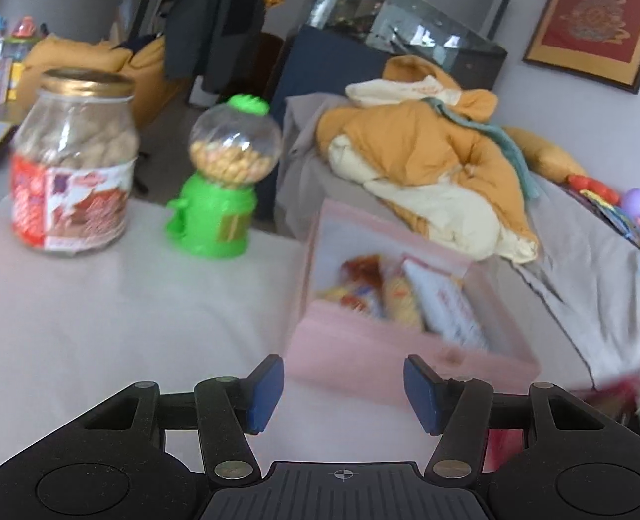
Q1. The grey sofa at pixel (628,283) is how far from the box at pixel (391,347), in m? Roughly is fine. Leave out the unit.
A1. 0.86

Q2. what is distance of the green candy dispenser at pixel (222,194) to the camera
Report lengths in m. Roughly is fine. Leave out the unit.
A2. 0.32

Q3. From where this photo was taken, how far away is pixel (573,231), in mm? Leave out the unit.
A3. 880

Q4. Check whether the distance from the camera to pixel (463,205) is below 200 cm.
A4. Yes.

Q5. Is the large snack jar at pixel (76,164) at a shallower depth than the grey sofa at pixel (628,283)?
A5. Yes.

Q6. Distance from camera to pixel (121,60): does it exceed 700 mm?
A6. Yes.

